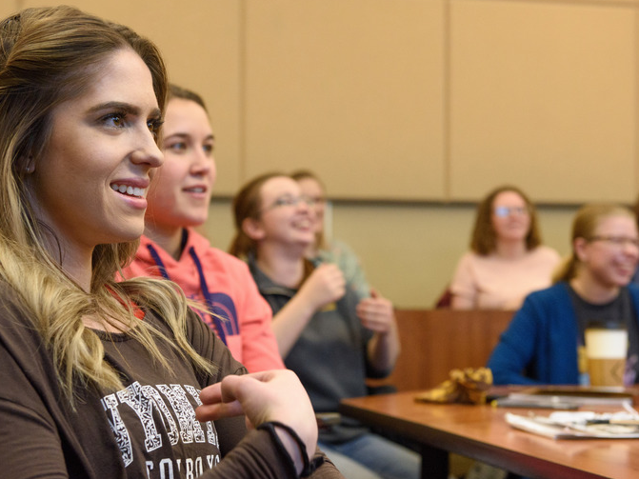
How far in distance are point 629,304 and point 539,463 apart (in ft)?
5.49

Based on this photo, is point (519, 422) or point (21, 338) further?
point (519, 422)

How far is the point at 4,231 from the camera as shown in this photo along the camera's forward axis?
0.98 metres

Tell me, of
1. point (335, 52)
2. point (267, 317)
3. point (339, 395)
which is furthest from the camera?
point (335, 52)

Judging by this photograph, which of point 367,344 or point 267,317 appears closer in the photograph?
point 267,317

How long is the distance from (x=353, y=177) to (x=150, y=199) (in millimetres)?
2947

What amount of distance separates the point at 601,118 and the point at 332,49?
1.68m

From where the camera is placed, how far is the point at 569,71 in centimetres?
476

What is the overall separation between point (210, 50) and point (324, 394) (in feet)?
8.17

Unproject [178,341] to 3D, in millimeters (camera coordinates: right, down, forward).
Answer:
(-199, 144, 1116)

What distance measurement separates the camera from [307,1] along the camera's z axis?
4.40m

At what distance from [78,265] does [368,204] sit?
139 inches

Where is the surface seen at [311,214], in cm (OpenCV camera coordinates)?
(-2, -8, 257)

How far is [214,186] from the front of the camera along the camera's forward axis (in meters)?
4.19

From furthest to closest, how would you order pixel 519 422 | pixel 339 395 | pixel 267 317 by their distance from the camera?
pixel 339 395 → pixel 267 317 → pixel 519 422

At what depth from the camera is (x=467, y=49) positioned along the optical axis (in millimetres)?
4618

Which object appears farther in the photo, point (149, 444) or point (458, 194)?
point (458, 194)

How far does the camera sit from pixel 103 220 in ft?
3.35

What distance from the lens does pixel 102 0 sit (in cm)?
413

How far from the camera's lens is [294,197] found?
103 inches

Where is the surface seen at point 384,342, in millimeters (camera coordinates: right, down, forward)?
(202, 321, 2480)

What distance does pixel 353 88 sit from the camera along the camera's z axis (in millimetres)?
4474

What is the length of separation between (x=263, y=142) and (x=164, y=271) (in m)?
2.73
